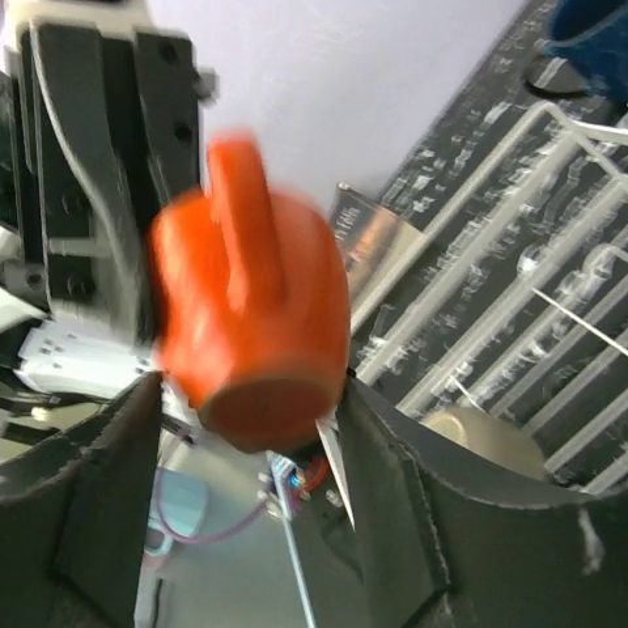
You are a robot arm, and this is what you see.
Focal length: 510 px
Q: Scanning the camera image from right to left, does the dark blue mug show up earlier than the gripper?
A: yes
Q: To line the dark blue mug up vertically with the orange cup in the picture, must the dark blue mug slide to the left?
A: yes
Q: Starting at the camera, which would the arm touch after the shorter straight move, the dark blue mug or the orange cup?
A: the orange cup
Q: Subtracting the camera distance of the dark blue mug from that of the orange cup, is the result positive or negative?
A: negative
